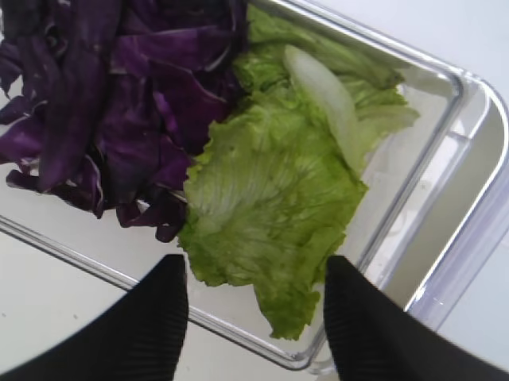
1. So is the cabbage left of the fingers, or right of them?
Left
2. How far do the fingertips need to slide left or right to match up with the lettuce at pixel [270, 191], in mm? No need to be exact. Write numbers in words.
Right by seven millimetres
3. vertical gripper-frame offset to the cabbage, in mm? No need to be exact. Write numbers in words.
Up by forty-one millimetres
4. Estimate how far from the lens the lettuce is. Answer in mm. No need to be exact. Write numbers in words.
One hundred seventy-eight millimetres
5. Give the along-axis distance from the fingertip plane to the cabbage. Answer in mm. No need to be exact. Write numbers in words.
Seventy-nine millimetres
